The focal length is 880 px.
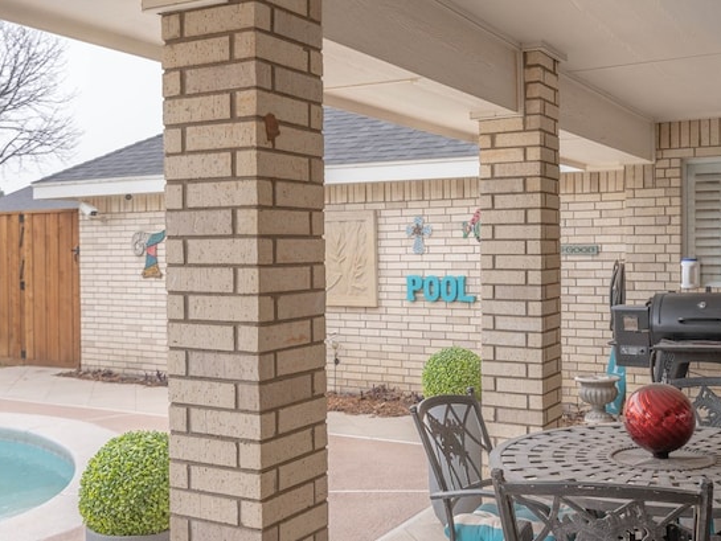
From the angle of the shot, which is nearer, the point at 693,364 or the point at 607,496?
the point at 607,496

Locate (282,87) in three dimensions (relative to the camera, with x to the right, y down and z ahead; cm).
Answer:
(-24, -56, 272)

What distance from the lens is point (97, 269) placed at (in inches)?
438

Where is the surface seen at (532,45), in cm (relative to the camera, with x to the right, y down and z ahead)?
(93, -122, 476)

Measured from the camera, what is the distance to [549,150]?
490 centimetres

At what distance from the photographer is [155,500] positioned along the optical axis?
11.6 ft

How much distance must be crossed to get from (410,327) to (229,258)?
6.51 m

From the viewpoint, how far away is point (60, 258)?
11.5 m

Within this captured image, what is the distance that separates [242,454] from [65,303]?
948 cm

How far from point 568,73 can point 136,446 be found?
3.57 meters

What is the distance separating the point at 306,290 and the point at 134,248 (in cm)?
841

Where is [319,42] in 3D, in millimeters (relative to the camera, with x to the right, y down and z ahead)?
(-135, -751, 2904)

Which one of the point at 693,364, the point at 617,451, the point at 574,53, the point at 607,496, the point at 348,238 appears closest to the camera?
the point at 607,496

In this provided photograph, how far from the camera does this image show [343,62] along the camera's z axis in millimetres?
3750

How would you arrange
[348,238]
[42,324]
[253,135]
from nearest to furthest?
[253,135] < [348,238] < [42,324]

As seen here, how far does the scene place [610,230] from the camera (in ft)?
27.4

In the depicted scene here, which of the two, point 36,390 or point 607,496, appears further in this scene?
point 36,390

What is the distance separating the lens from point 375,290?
9227 mm

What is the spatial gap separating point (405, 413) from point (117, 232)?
4.72 m

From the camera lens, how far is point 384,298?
923 centimetres

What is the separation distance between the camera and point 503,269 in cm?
483

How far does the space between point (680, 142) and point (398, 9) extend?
503 centimetres

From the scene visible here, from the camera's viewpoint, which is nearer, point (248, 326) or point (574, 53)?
point (248, 326)
